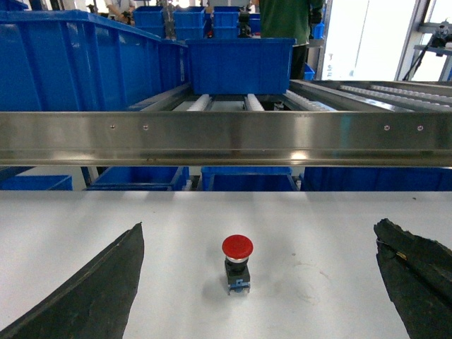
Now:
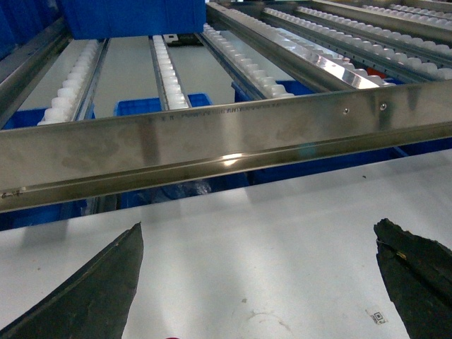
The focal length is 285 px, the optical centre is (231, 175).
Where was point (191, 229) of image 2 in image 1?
[259, 208]
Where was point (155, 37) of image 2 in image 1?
[249, 94]
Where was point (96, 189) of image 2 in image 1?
[202, 161]
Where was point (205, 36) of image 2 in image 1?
[287, 96]
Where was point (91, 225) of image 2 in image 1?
[189, 196]
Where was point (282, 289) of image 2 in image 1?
[325, 253]
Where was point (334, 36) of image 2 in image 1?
[398, 100]
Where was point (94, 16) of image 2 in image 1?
[210, 79]
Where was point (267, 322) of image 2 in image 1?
[310, 270]
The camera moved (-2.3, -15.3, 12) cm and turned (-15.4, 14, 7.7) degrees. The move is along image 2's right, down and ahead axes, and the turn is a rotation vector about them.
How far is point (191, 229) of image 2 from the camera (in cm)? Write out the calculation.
In image 1: (259, 208)
Lens distortion: small
Without the rotation = (259, 208) rotated by (15.4, -14, -7.7) degrees = (188, 131)
Parallax in y = 131 - 229 = -98 px
Pixels from centre = 131 - 175 = -44 px
Depth = (focal length * move down - pixels from centre * move ahead) / parallax = (285 * (-15.3) - (-44) * 12) / (-98) = (-4360.5 - (-528)) / (-98) = -3832.5 / (-98) = 39.1 cm
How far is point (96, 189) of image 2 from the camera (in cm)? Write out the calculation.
In image 1: (202, 161)
Lens distortion: small
Without the rotation = (202, 161) rotated by (15.4, -14, -7.7) degrees = (117, 87)
Parallax in y = 87 - 189 = -102 px
Pixels from centre = 87 - 175 = -88 px
Depth = (focal length * move down - pixels from centre * move ahead) / parallax = (285 * (-15.3) - (-88) * 12) / (-102) = (-4360.5 - (-1056)) / (-102) = -3304.5 / (-102) = 32.4 cm
